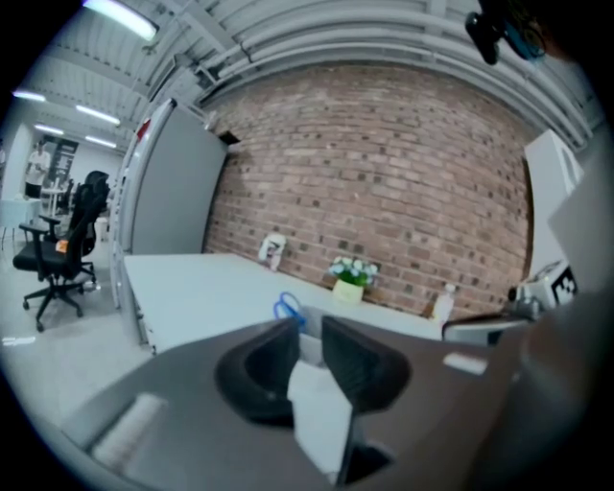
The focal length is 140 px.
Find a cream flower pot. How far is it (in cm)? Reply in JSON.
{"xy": [346, 292], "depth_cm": 55.0}
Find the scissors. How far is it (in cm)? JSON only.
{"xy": [291, 309], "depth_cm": 24.0}
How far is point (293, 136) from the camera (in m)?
0.771
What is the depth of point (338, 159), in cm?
68.2
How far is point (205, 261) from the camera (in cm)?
58.9
